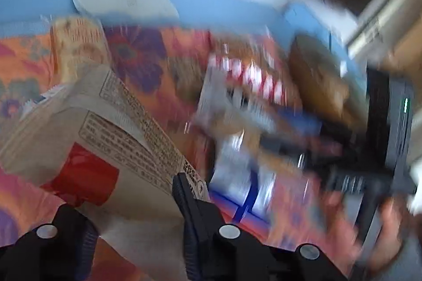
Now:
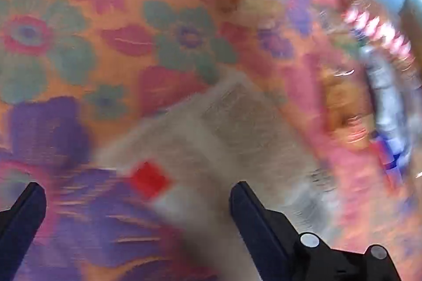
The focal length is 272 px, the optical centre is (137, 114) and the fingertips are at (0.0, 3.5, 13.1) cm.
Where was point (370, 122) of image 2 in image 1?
[204, 177]
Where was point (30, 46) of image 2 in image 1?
out of view
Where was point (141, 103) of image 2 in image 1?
out of view
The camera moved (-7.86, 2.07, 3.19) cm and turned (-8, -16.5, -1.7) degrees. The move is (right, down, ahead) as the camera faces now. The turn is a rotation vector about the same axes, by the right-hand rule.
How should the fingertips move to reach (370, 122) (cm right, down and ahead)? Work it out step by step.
In image 1: (204, 177)
Lens distortion: too large to triangulate
Depth ≈ 15.3 cm
Right of the camera ≈ 18.2 cm
Down from the camera ≈ 0.6 cm
Offset = (right, down, depth) − fingertips = (18.2, 0.6, 15.3) − (0.0, 3.5, 13.1) = (18.2, -2.9, 2.2) cm
Between the fingers? no
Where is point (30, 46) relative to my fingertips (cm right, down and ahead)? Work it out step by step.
In image 1: out of view, so can't triangulate
Depth ≈ 16.4 cm
Right of the camera ≈ -7.0 cm
Down from the camera ≈ -4.4 cm
Offset = (right, down, depth) − fingertips = (-7.0, -4.4, 16.4) − (0.0, 3.5, 13.1) = (-7.0, -7.9, 3.3) cm
Between the fingers? no
